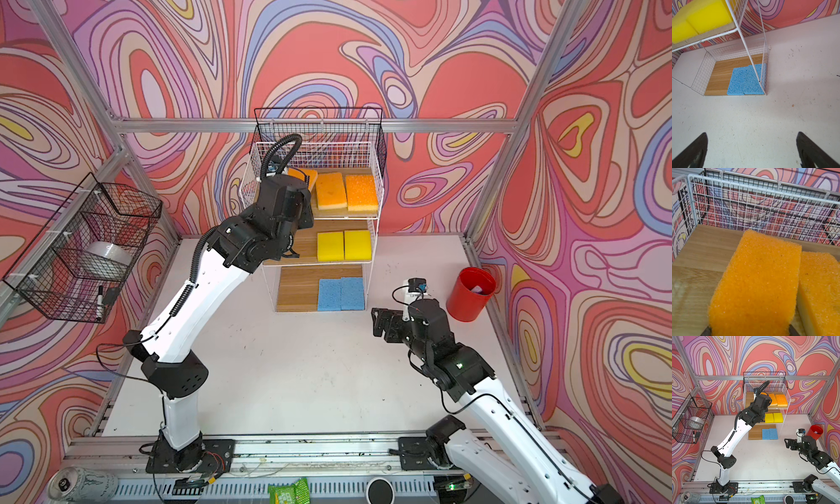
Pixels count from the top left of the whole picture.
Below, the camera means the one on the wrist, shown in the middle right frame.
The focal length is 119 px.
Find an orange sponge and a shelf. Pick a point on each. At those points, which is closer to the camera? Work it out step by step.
Orange sponge: pixel (755, 283), depth ≈ 9.8 cm
Shelf: pixel (688, 291), depth ≈ 12.5 cm
Compare the depths: 9.8 < 12.5
Closer to the camera: orange sponge
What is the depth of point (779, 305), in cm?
9.1
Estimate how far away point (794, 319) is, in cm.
12.2
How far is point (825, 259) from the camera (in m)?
0.151
